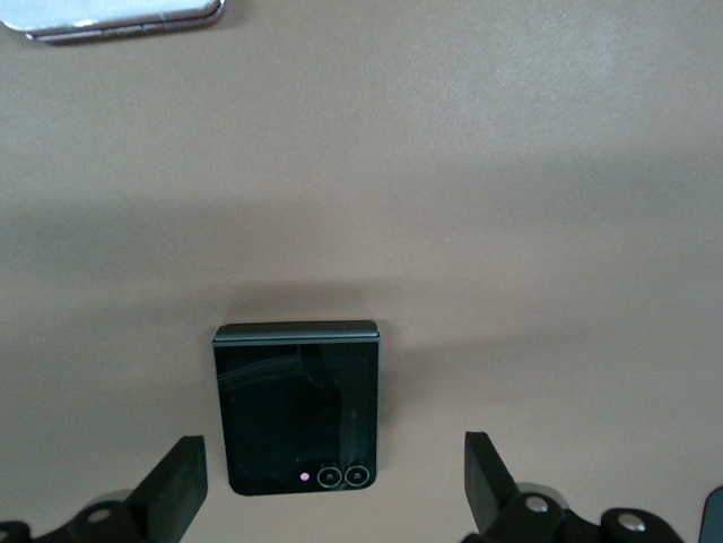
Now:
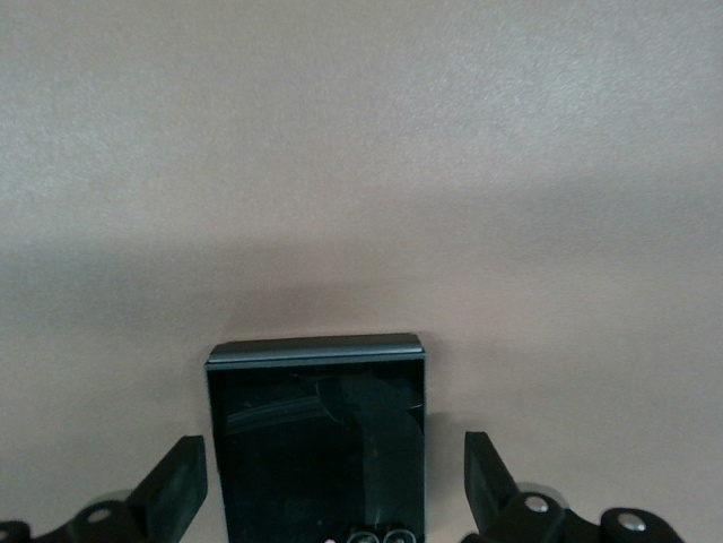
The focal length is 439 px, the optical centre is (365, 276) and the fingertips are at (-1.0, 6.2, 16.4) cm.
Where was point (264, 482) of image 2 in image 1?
[256, 429]
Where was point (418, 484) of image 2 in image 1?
[372, 431]
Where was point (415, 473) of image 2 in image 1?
[369, 423]
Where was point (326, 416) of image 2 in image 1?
[304, 376]
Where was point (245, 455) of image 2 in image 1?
[242, 409]
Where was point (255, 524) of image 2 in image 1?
[248, 460]
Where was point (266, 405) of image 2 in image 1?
[256, 363]
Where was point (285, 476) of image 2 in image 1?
[271, 425]
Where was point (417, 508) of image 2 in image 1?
[370, 449]
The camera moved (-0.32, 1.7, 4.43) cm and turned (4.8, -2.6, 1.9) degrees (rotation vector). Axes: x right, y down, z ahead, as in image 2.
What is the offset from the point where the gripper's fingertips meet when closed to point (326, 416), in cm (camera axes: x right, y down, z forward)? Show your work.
In image 1: (304, 376)
Lens distortion: small
Without the rotation = (304, 376) rotated by (-4.8, 2.6, -1.9) degrees = (327, 417)
Parallax in x = 327 - 326 = 1 px, too small to triangulate
Depth by eye ≈ 14.6 cm
Right of the camera = (x - centre x) * depth / focal length = (326 - 365) * 14.6 / 439 = -1.3 cm
Down from the camera = (y - centre y) * depth / focal length = (416 - 276) * 14.6 / 439 = 4.7 cm
From the fingertips = (right, down, depth) - fingertips = (-1.3, 4.7, 14.6) - (-1.0, 6.2, 16.4) = (-0.3, -1.5, -1.8) cm
Would closing now pinch that exact spot? maybe
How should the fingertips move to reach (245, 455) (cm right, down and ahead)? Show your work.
In image 1: (242, 409)
Lens distortion: small
Without the rotation = (242, 409) rotated by (-4.8, 2.6, -1.9) degrees = (265, 452)
Parallax in x = 265 - 245 = 20 px
Pixels from centre = 265 - 365 = -100 px
Depth = (focal length * move right - pixels from centre * move ahead) / parallax = (439 * (-0.32) - (-100) * 4.43) / 20 = (-140.48 - (-443)) / 20 = 302.52 / 20 = 15.1 cm
Right of the camera = (x - centre x) * depth / focal length = (245 - 365) * 15.1 / 439 = -4.1 cm
Down from the camera = (y - centre y) * depth / focal length = (455 - 276) * 15.1 / 439 = 6.2 cm
From the fingertips = (right, down, depth) - fingertips = (-4.1, 6.2, 15.1) - (-1.0, 6.2, 16.4) = (-3.1, 0.0, -1.3) cm
Would closing now pinch that exact spot? maybe
